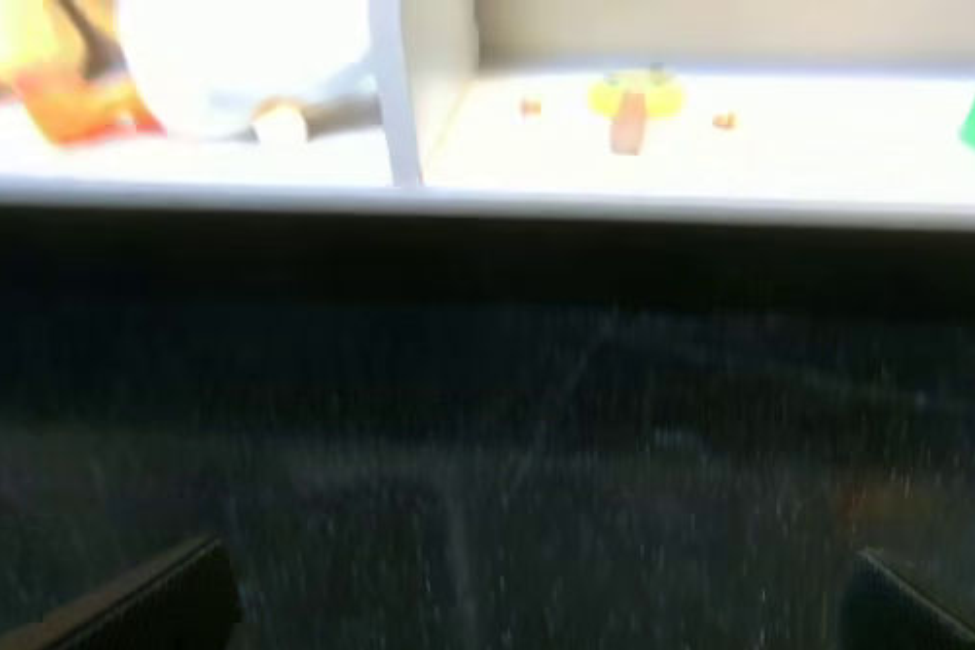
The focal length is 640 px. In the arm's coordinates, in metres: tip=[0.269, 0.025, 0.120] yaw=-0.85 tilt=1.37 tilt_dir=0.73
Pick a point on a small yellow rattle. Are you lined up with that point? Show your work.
Small yellow rattle: pixel (637, 98)
Where the gripper would land if it went straight down: below the picture
Error right in the picture ≈ 0.044 m
Error up in the picture ≈ 0.278 m
Picture right, in the arm's axes = (cos(yaw), sin(yaw)) = (cos(-0.85), sin(-0.85)) = (0.660, -0.751)
Picture up, in the arm's axes = (-sin(yaw), cos(yaw)) = (0.751, 0.660)
Move = error right × picture right + error up × picture up = 0.044 × (0.660, -0.751) + 0.278 × (0.751, 0.660) = (0.238, 0.150) m
New position = tip + move = (0.269, 0.025) + (0.238, 0.150) = (0.507, 0.175) m
Distance to move = √(0.238² + 0.150²) = 0.281 m
Lined up (within 0.02 m)? 0.281 ≥ 0.02, so no
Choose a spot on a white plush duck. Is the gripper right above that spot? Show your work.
White plush duck: pixel (240, 61)
Where the gripper would land if it went straight down: below the picture
Error right in the picture ≈ -0.129 m
Error up in the picture ≈ 0.225 m
Picture right, in the arm's axes = (cos(yaw), sin(yaw)) = (cos(-0.85), sin(-0.85)) = (0.660, -0.751)
Picture up, in the arm's axes = (-sin(yaw), cos(yaw)) = (0.751, 0.660)
Move = error right × picture right + error up × picture up = -0.129 × (0.660, -0.751) + 0.225 × (0.751, 0.660) = (0.084, 0.245) m
New position = tip + move = (0.269, 0.025) + (0.084, 0.245) = (0.353, 0.270) m
Distance to move = √(0.084² + 0.245²) = 0.259 m
Lined up (within 0.02 m)? 0.259 ≥ 0.02, so no
